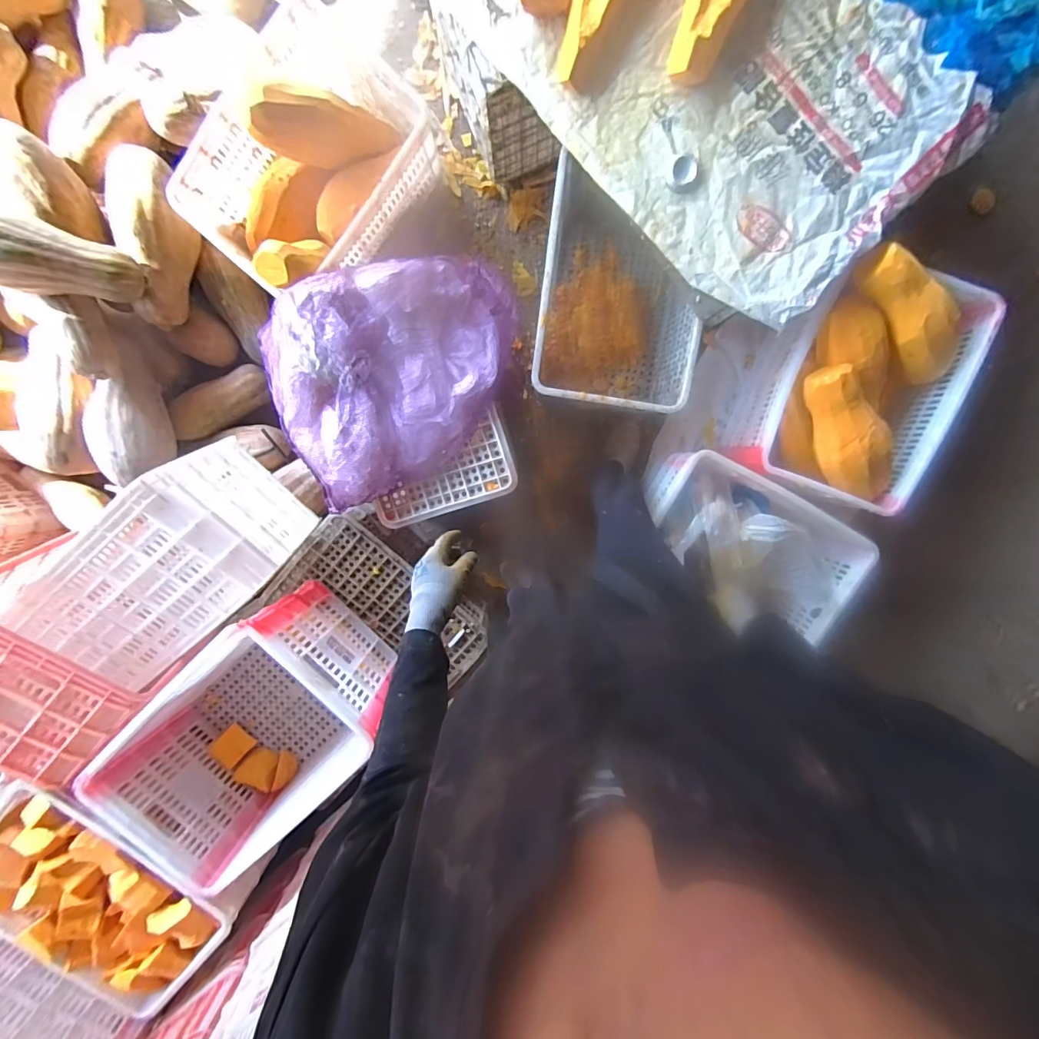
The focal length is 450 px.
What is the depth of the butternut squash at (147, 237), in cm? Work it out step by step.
Endpoints: (124, 144), (182, 325)
True size ≈ 44.4 cm
Size in the image = √((182 − 124)² + (325 − 144)²) = 190 px
Distance = focal length × true size / size in the image = 450 × 44.4 / 190 = 105.2 cm
